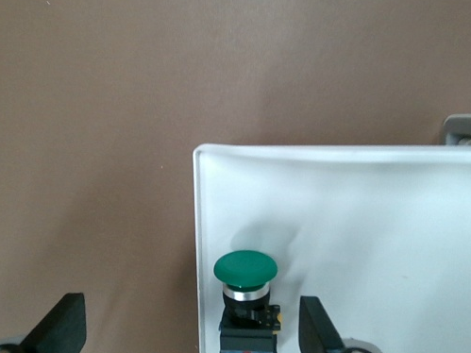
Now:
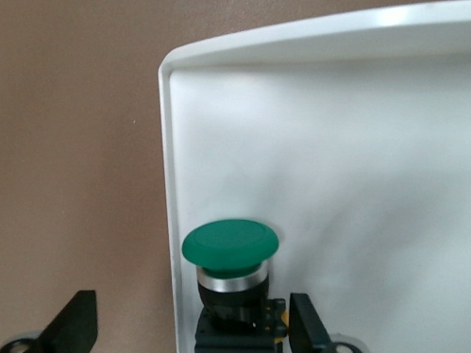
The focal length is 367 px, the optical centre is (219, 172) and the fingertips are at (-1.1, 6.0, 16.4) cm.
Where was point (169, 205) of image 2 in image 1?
[197, 237]
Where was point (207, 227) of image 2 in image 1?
[229, 257]
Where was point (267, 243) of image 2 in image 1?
[270, 270]
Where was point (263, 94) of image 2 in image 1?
[269, 174]
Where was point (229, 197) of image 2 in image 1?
[243, 236]
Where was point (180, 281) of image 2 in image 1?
[201, 285]
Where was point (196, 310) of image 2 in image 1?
[217, 309]
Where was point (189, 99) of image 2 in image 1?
[214, 171]
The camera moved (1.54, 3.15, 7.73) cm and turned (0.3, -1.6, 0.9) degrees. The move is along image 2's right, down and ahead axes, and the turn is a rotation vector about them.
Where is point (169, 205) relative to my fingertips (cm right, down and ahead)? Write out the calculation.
Same point in image 1: (197, 237)
Lens distortion: small
Corrected for the turn = (197, 237) rotated by (-0.3, 1.6, -0.9) degrees = (208, 239)
Shift in x = 208 - 169 = 39 px
Pixels from centre = 208 - 219 = -11 px
Depth = (focal length * move right - pixels from centre * move ahead) / shift = (367 * 1.54 - (-11) * 7.73) / 39 = (565.18 - (-85.03)) / 39 = 650.21 / 39 = 16.7 cm
Right of the camera = (x - centre x) * depth / focal length = (169 - 219) * 16.7 / 367 = -2.3 cm
Down from the camera = (y - centre y) * depth / focal length = (205 - 172) * 16.7 / 367 = 1.5 cm
From the fingertips = (right, down, depth) - fingertips = (-2.3, 1.5, 16.7) - (-1.1, 6.0, 16.4) = (-1.2, -4.5, 0.3) cm
Between the fingers? no
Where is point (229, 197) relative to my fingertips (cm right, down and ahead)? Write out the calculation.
Same point in image 1: (243, 236)
Lens distortion: small
Corrected for the turn = (243, 236) rotated by (-0.3, 1.6, -0.9) degrees = (254, 238)
Shift in y = 238 - 197 = 41 px
Pixels from centre = 238 - 172 = 66 px
Depth = (focal length * move down - pixels from centre * move ahead) / shift = (367 * 3.15 - 66 * 7.73) / 41 = (1156.05 - 510.18) / 41 = 645.87 / 41 = 15.8 cm
Right of the camera = (x - centre x) * depth / focal length = (229 - 219) * 15.8 / 367 = 0.4 cm
Down from the camera = (y - centre y) * depth / focal length = (197 - 172) * 15.8 / 367 = 1.1 cm
From the fingertips = (right, down, depth) - fingertips = (0.4, 1.1, 15.8) - (-1.1, 6.0, 16.4) = (1.5, -4.9, -0.6) cm
Between the fingers? no
